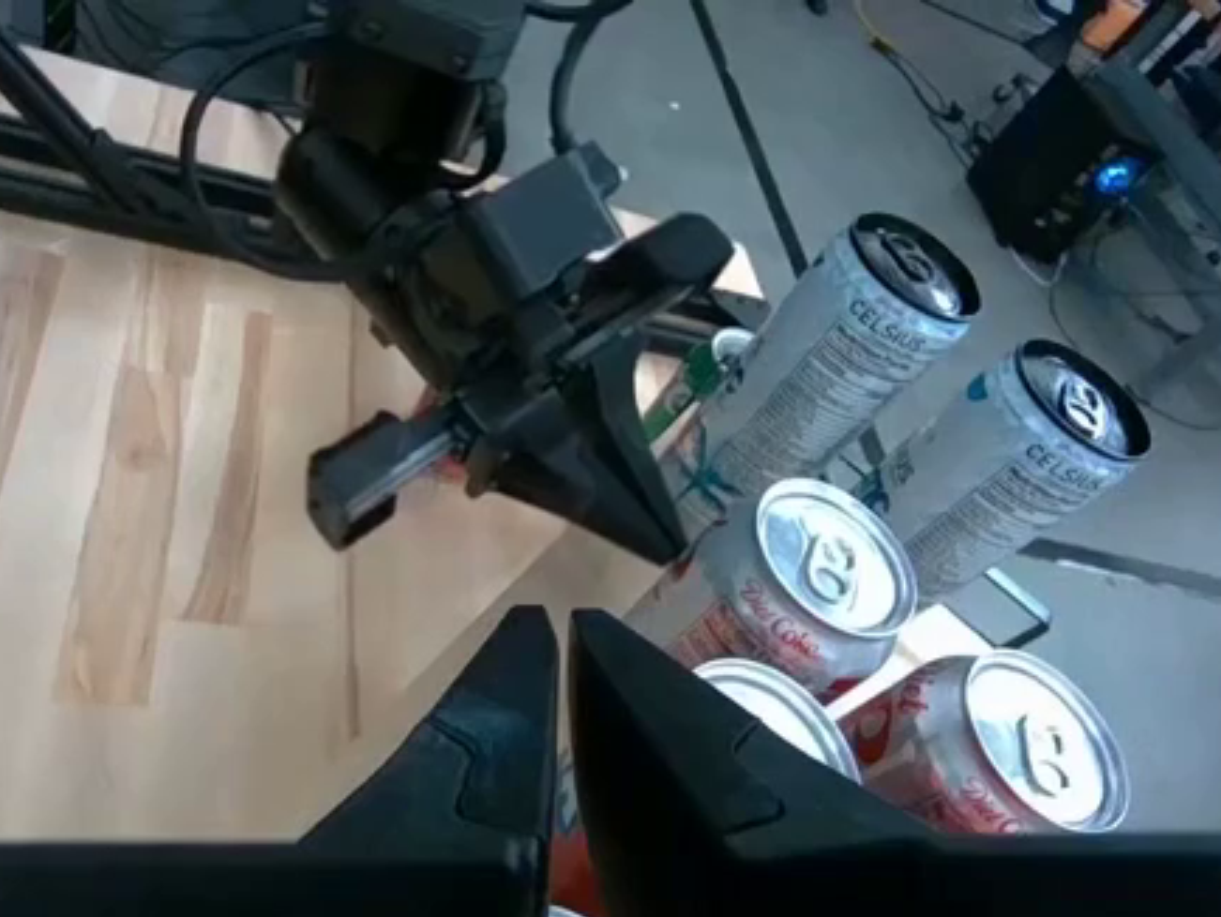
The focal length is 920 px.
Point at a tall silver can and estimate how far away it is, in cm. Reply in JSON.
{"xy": [876, 310], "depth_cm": 30.5}
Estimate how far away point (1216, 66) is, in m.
3.064
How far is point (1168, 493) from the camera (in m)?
2.510
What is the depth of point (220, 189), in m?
0.640
